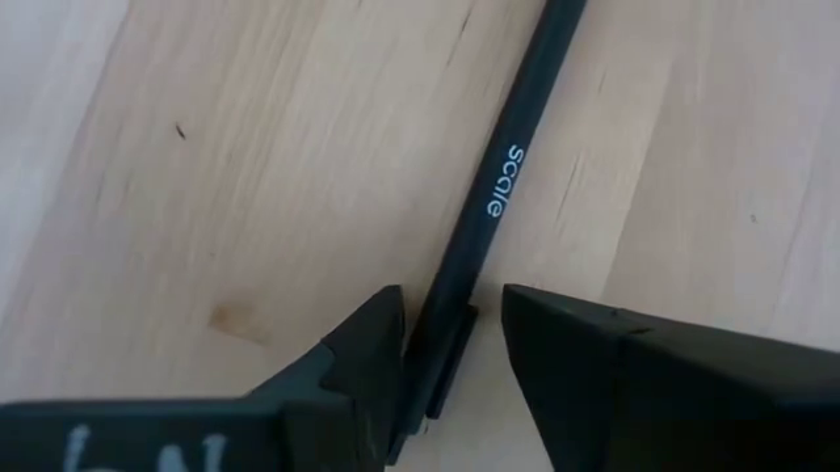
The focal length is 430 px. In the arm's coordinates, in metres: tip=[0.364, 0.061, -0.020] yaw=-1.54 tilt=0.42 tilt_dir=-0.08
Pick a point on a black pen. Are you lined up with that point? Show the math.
Black pen: at (499, 197)
Where the gripper would land: (462, 306)
Gap right in the picture: about 0.007 m
Gap up in the picture: about 0.026 m
Picture right, in the arm's axes = (cos(yaw), sin(yaw)) = (cos(-1.54), sin(-1.54)) = (0.031, -1.000)
Picture up, in the arm's axes = (-sin(yaw), cos(yaw)) = (1.000, 0.031)
Move = gap right * picture right + gap up * picture up = 0.007 * (0.031, -1.000) + 0.026 * (1.000, 0.031) = (0.026, -0.006) m
Goal = tip + move = (0.364, 0.061) + (0.026, -0.006) = (0.390, 0.055) m
Distance to move = sqrt(0.026^2 + (-0.006)^2) = 0.027 m
Lined up (within 0.02 m)? 0.027 >= 0.02, so no
